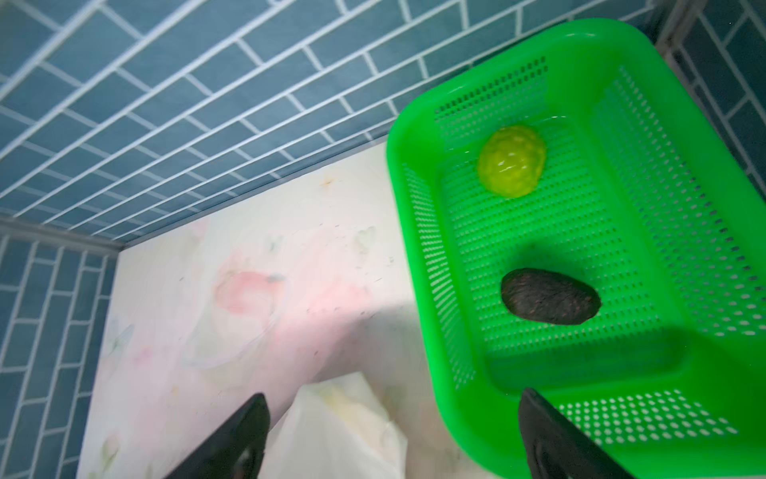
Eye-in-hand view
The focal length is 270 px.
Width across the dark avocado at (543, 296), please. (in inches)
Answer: 1.9 inches
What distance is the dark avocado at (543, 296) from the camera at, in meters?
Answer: 0.265 meters
